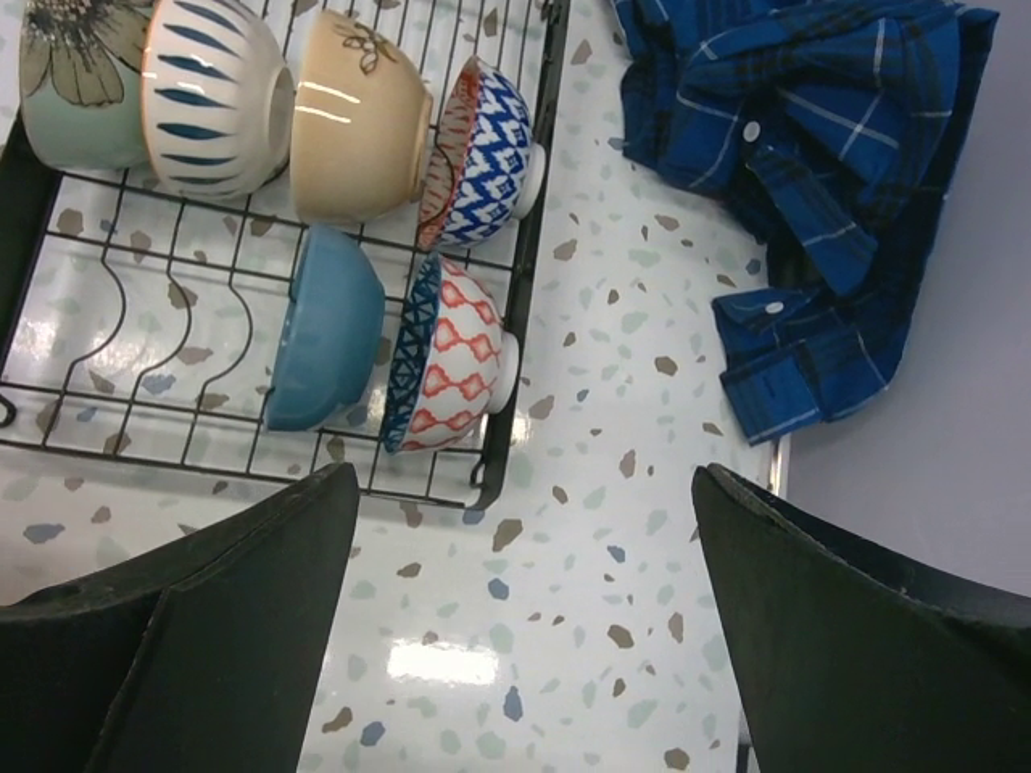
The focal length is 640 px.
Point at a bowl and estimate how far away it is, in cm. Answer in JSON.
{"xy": [334, 314], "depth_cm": 30.3}
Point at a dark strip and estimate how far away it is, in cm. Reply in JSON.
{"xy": [184, 63], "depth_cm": 30.3}
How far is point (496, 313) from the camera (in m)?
0.342
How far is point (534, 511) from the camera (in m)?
0.433
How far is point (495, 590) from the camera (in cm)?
41.8
